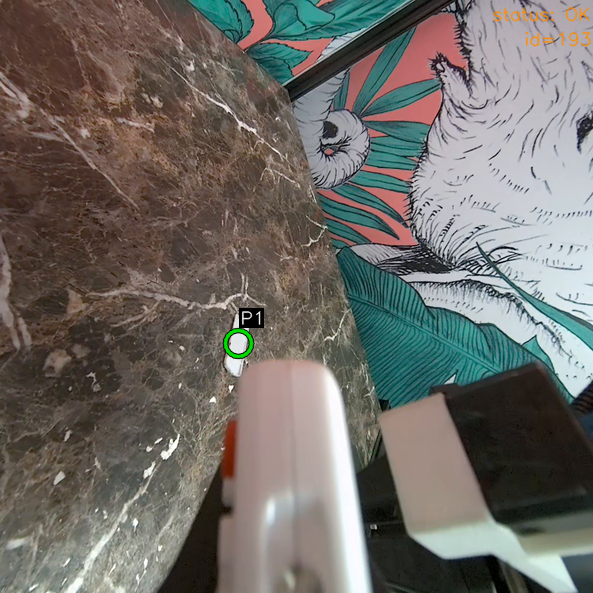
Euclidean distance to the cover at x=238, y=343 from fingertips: 0.26 m
